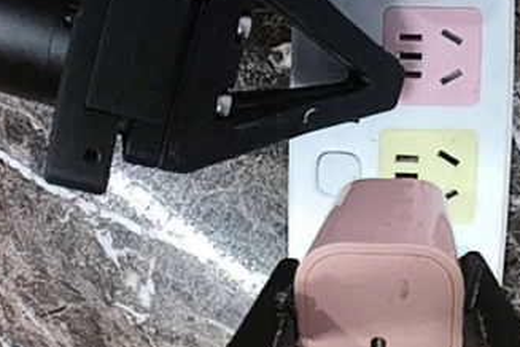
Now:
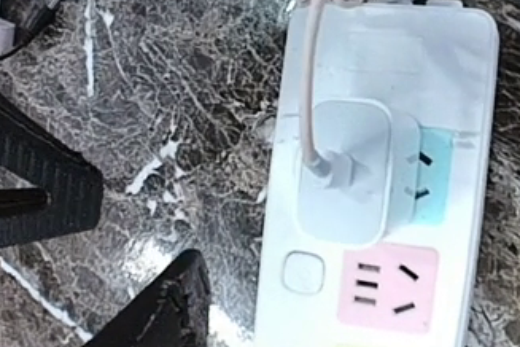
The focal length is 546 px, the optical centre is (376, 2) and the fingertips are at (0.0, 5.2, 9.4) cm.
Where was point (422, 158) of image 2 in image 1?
out of view
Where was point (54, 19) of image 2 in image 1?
out of view
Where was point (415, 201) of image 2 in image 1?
out of view
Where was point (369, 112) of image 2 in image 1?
out of view
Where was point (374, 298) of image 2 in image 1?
[419, 70]
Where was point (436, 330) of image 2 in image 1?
[487, 97]
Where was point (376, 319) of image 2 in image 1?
[423, 93]
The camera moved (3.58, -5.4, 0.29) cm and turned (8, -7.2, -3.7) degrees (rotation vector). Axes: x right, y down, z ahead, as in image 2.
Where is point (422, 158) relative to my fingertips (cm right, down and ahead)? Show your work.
In image 1: out of view, so can't triangulate
Estimated depth ≈ 18.3 cm
Right of the camera ≈ 1.6 cm
Down from the camera ≈ 5.4 cm
From the fingertips = (right, down, depth) - fingertips = (1.6, 5.4, 18.3) - (0.0, 5.2, 9.4) = (1.6, 0.2, 8.9) cm
Between the fingers? no
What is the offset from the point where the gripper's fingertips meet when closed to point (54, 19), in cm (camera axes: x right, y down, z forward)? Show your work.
In image 1: out of view, so can't triangulate
Estimated depth ≈ 27.1 cm
Right of the camera ≈ -18.2 cm
Down from the camera ≈ 1.0 cm
From the fingertips = (right, down, depth) - fingertips = (-18.2, 1.0, 27.1) - (0.0, 5.2, 9.4) = (-18.2, -4.2, 17.7) cm
Between the fingers? no
